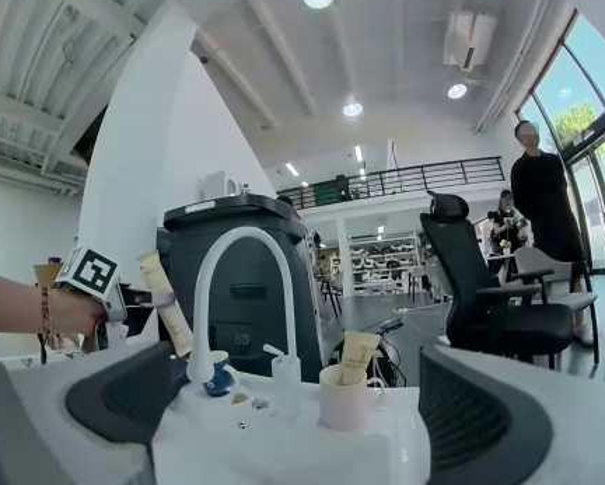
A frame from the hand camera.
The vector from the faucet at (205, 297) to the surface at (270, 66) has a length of 236.9 in.
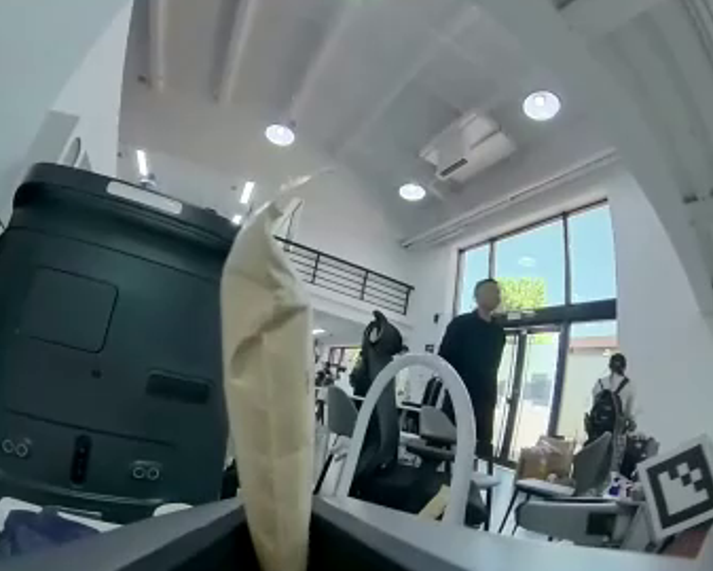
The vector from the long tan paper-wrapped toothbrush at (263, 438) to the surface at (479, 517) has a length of 50.8 in.
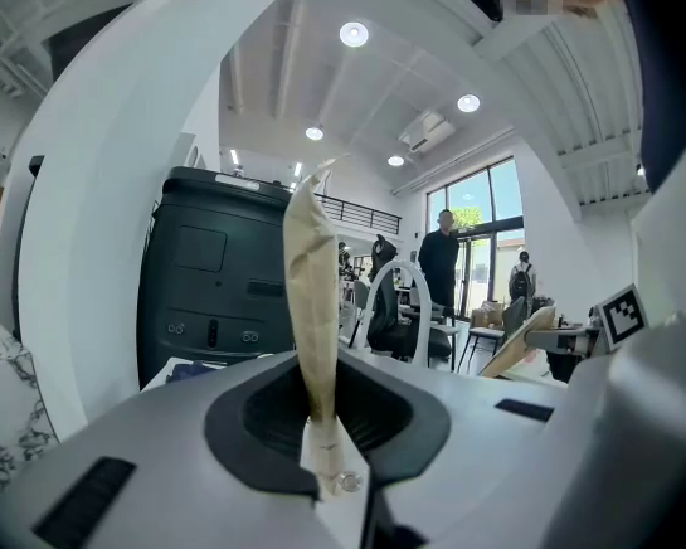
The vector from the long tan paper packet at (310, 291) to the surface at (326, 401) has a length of 2.4 in.
